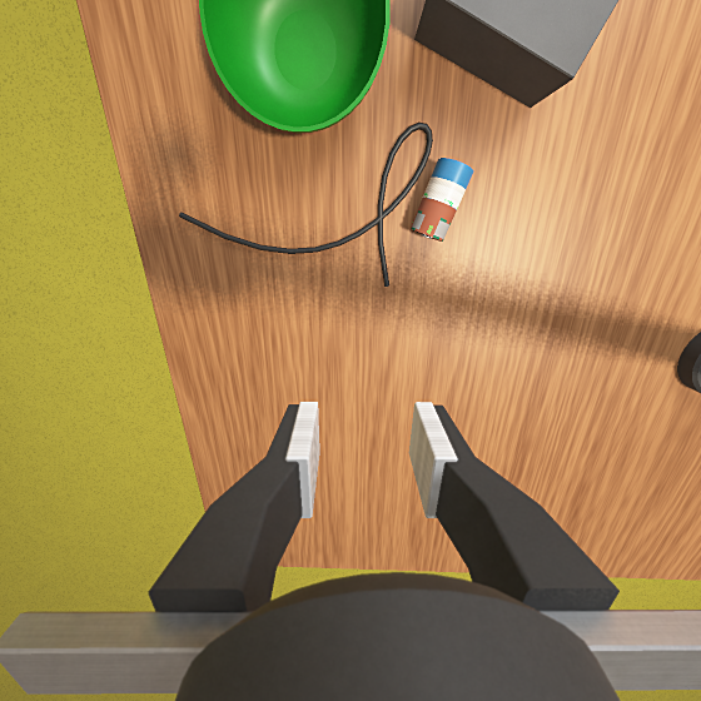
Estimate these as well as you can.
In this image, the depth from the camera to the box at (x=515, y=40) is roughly 203mm.
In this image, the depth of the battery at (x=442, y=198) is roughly 263mm.
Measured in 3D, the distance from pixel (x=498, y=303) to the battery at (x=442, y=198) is 131mm.
